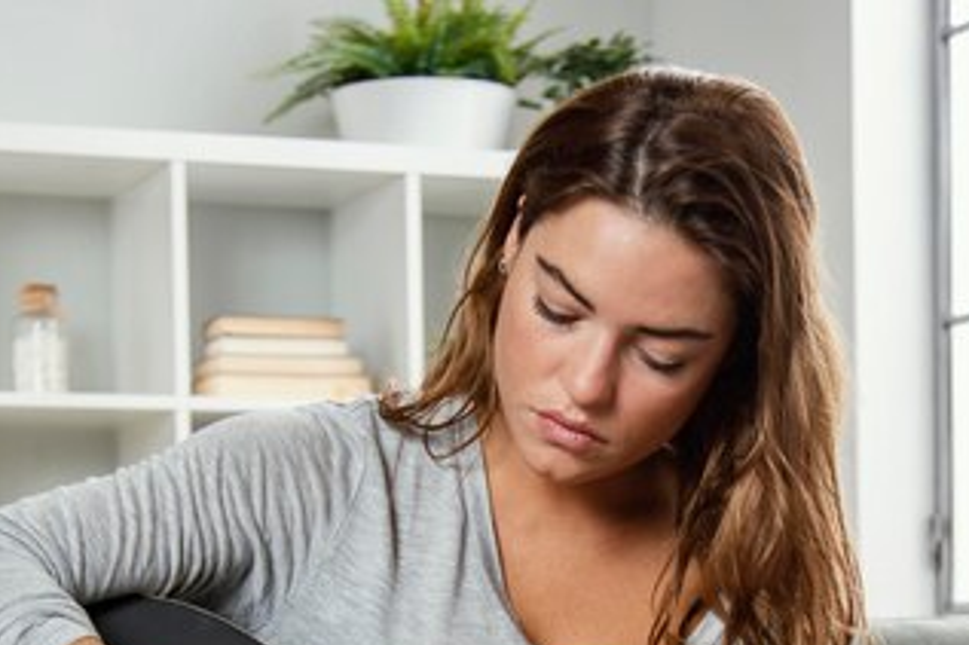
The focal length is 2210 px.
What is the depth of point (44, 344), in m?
3.920
